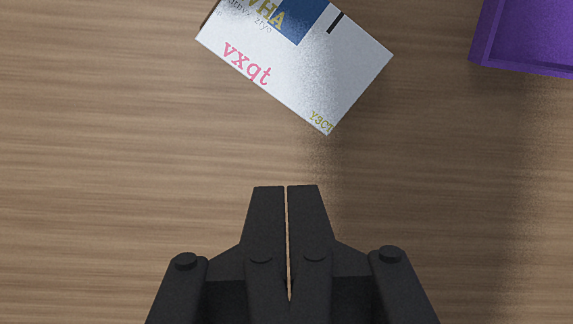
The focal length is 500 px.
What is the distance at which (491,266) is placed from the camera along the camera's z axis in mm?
446

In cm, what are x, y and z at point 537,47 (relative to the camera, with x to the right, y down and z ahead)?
(18.8, -8.6, 37.2)

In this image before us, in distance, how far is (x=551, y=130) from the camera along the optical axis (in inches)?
15.77

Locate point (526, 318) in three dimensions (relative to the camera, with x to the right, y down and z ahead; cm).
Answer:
(22.7, 14.9, 46.9)

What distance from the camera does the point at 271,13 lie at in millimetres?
324

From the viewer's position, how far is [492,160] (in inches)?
16.04

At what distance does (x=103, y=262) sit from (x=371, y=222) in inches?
9.07

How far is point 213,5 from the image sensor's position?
351 millimetres

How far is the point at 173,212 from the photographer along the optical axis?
1.337 ft

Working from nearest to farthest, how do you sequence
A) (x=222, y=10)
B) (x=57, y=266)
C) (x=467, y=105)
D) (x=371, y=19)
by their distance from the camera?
(x=222, y=10)
(x=371, y=19)
(x=467, y=105)
(x=57, y=266)

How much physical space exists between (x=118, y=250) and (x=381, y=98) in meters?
0.25

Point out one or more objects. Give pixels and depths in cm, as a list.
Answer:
- box [297, 53]: 33.5 cm

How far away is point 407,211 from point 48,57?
30.5 centimetres

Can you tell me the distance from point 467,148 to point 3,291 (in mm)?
409

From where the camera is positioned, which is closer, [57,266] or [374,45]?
[374,45]

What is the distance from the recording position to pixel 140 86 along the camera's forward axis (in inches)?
14.51

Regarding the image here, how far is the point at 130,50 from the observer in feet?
1.18

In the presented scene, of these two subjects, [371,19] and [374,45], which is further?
[371,19]
